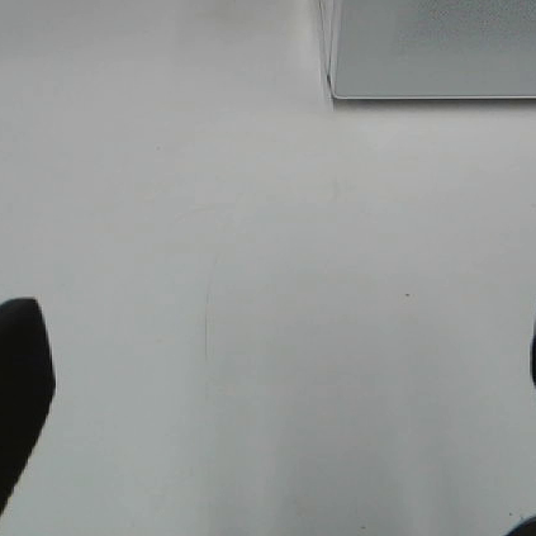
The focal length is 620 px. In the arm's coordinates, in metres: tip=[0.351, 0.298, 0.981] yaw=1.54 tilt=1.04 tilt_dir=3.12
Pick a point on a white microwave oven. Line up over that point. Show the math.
White microwave oven: at (512, 19)
Spot straight below the gripper: below the image
Offset right in the image ~ 0.170 m
Offset up in the image ~ 0.363 m
Image right, in the arm's axes = (cos(yaw), sin(yaw)) = (cos(1.54), sin(1.54)) = (0.031, 1.000)
Image up, in the arm's axes = (-sin(yaw), cos(yaw)) = (-1.000, 0.031)
Move = offset right * image right + offset up * image up = 0.170 * (0.031, 1.000) + 0.363 * (-1.000, 0.031) = (-0.358, 0.181) m
New position = tip + move = (0.351, 0.298) + (-0.358, 0.181) = (-0.007, 0.479) m
Distance to move = sqrt((-0.358)**2 + 0.181**2) = 0.401 m
Lined up before the move (within 0.02 m)? 0.401 >= 0.02, so no
